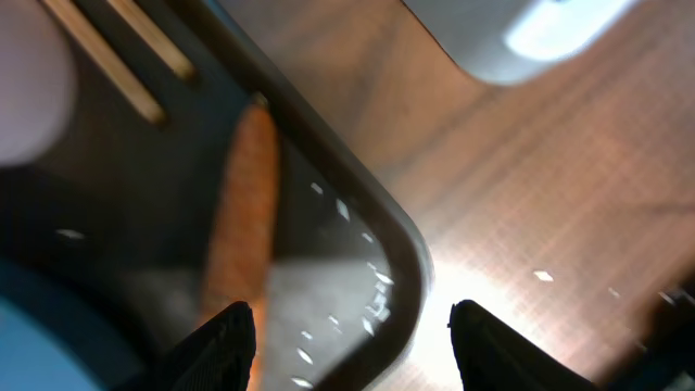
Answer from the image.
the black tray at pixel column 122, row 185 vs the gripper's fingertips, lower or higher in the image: higher
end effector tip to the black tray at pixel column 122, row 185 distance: 0.112m
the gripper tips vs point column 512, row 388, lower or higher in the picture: higher
